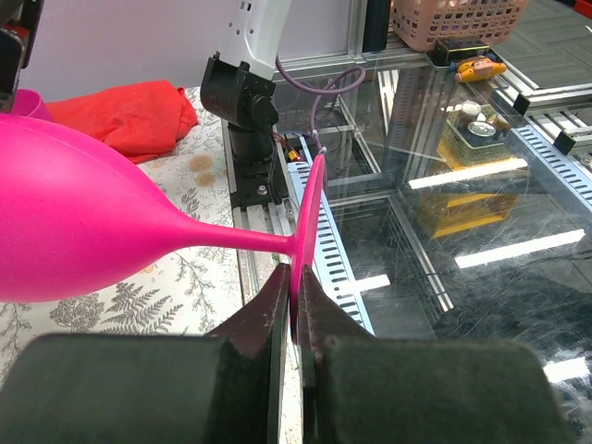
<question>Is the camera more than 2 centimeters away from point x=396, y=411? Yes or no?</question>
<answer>Yes.</answer>
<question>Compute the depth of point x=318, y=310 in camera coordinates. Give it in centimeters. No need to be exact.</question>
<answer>10 centimeters.</answer>
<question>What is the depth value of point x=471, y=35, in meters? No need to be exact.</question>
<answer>0.75 meters.</answer>
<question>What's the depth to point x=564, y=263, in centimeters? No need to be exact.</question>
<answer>42 centimeters.</answer>
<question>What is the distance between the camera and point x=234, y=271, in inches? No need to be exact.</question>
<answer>17 inches.</answer>
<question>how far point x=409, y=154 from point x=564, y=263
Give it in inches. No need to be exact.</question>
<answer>10 inches.</answer>
